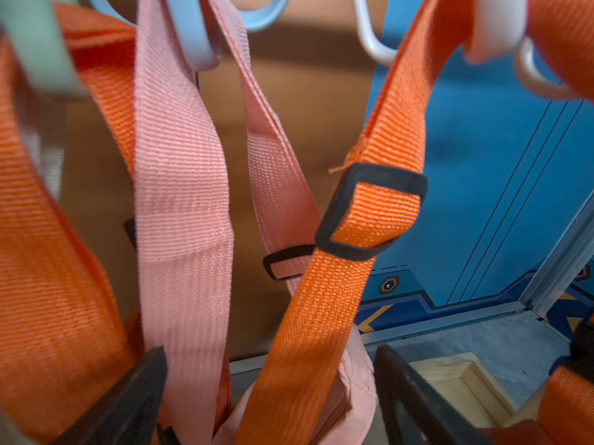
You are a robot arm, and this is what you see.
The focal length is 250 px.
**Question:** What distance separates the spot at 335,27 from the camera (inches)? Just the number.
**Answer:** 10.4

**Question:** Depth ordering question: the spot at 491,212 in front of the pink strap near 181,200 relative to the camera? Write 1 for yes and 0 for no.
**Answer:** 0

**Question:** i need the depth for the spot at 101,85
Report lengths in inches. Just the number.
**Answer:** 2.5

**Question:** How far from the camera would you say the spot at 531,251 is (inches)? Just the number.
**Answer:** 24.7

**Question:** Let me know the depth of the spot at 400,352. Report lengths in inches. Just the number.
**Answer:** 20.7

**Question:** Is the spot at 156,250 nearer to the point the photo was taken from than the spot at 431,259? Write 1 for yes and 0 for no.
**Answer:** 1

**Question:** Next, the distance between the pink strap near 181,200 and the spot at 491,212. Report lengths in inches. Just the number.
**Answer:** 23.2

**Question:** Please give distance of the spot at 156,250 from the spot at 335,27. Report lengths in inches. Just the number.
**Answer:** 11.1

